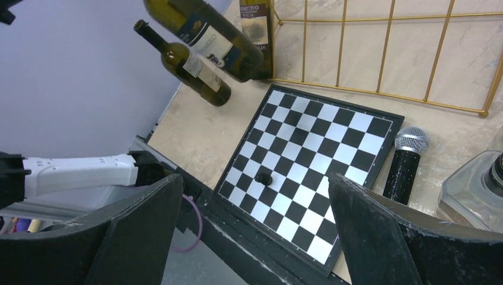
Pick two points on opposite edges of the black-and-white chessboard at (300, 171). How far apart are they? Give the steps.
Physical size ~ 31.1 cm
Endpoints: (270, 236), (335, 100)
Size in the image = sqrt((335 - 270)**2 + (236 - 100)**2) = 151 px
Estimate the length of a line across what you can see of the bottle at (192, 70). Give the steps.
Physical size ~ 28.7 cm
Endpoints: (135, 25), (228, 99)
Size in the image = sqrt((228 - 135)**2 + (99 - 25)**2) = 119 px
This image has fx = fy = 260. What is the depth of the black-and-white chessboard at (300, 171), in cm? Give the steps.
Depth = focal length * physical size / size in the image = 260 * 31.1 / 151 = 53.5 cm
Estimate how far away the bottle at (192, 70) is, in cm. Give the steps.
Depth = focal length * physical size / size in the image = 260 * 28.7 / 119 = 62.7 cm
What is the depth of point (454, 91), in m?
0.456
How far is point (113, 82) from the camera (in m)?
0.775
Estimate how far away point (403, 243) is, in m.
0.079
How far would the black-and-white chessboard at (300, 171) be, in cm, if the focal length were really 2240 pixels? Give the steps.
Depth = focal length * physical size / size in the image = 2240 * 31.1 / 151 = 461.4 cm
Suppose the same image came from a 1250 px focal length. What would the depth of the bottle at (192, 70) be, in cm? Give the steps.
Depth = focal length * physical size / size in the image = 1250 * 28.7 / 119 = 301.5 cm
